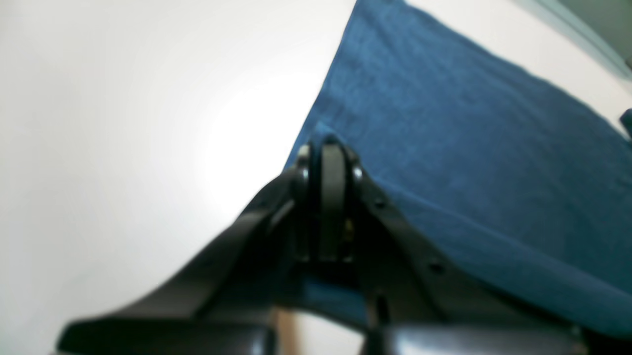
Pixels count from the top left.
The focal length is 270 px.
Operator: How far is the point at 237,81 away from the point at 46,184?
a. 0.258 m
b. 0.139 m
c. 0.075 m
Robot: b
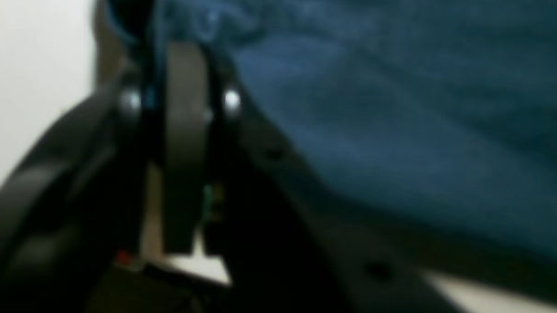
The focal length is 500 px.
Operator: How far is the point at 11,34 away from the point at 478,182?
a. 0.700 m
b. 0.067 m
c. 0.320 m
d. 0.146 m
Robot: d
